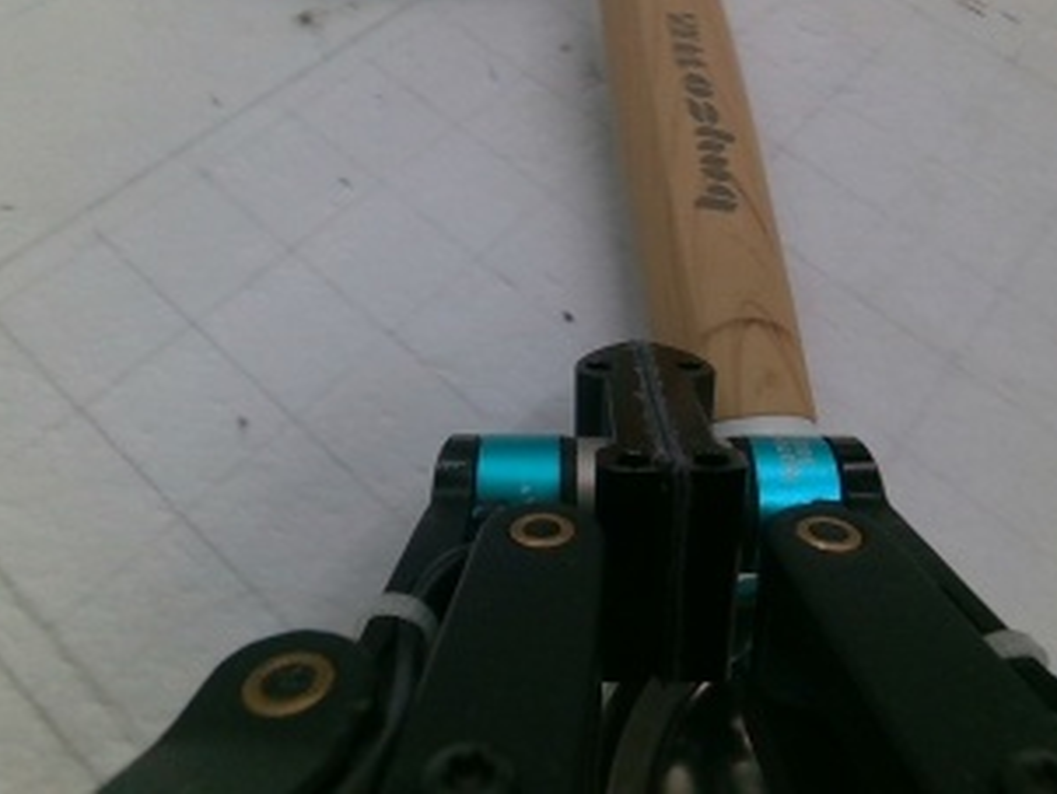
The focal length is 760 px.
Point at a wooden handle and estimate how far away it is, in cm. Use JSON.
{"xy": [694, 169], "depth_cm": 12.4}
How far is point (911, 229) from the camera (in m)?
0.14
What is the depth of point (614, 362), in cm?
9.2
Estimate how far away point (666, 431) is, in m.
0.08
